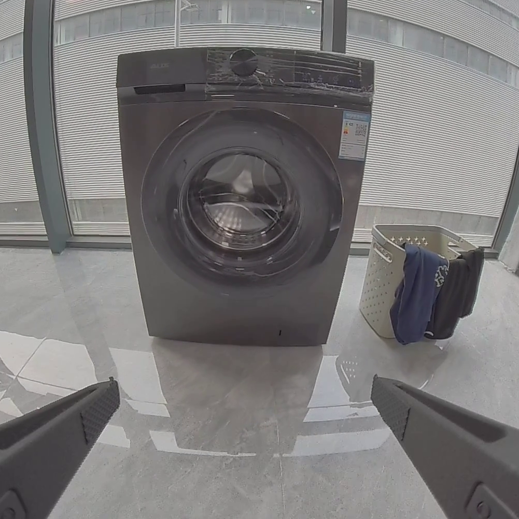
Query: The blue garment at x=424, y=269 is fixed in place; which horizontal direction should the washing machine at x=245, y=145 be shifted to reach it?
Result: right
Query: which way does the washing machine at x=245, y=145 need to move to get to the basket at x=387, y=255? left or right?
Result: right
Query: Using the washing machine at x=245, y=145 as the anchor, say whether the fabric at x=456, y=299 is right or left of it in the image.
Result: right
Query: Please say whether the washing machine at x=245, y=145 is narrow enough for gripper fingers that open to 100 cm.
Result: yes
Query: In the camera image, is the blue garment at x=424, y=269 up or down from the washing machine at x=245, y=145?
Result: down
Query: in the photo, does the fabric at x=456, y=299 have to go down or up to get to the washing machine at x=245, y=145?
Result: up
